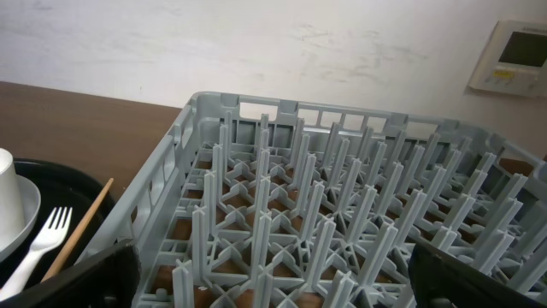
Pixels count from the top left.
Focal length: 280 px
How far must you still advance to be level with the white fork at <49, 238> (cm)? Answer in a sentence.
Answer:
Looking down the gripper's axis, the fingertips are behind the white fork at <49, 238> by 14.3 centimeters.
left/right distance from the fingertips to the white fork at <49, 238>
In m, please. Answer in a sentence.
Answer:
Taken left-right from the claw, the white fork at <49, 238> is located 0.224 meters left.
